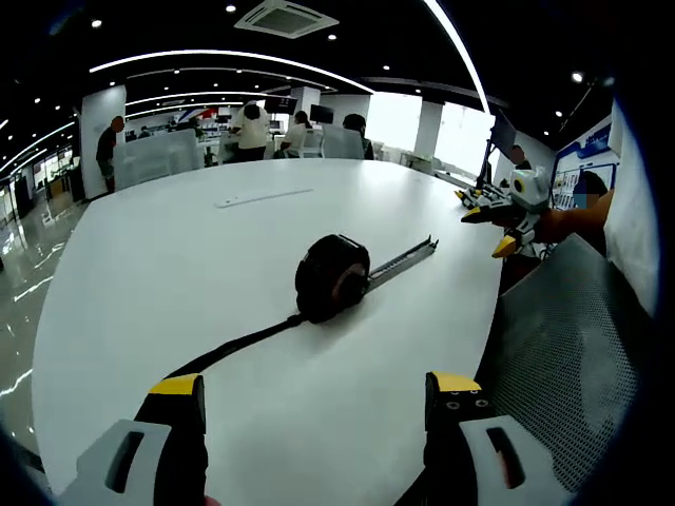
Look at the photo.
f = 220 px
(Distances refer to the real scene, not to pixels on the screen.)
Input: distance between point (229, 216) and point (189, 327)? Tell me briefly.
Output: Around 0.294 meters, point to point.
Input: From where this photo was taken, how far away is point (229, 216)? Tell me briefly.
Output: About 0.439 meters.
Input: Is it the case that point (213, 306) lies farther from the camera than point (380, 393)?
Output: yes
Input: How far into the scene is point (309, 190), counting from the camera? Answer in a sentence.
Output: It's 0.649 meters away.
